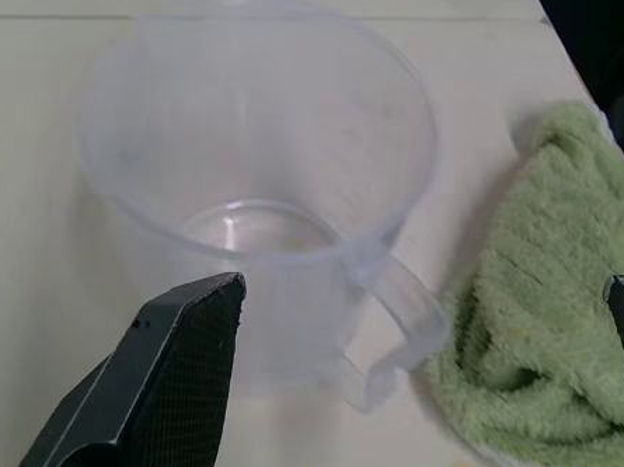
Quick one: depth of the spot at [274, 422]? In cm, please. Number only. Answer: 19.2
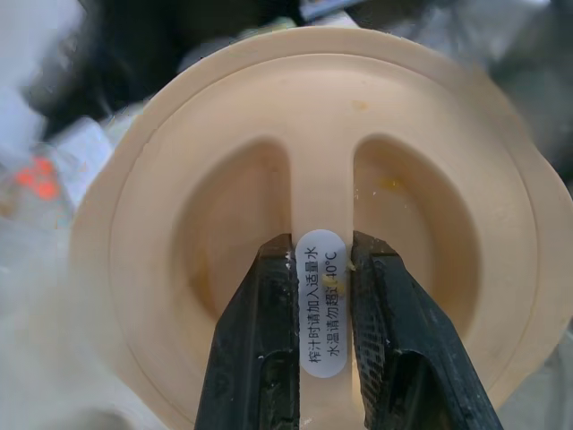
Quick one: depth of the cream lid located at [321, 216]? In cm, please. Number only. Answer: 9.2
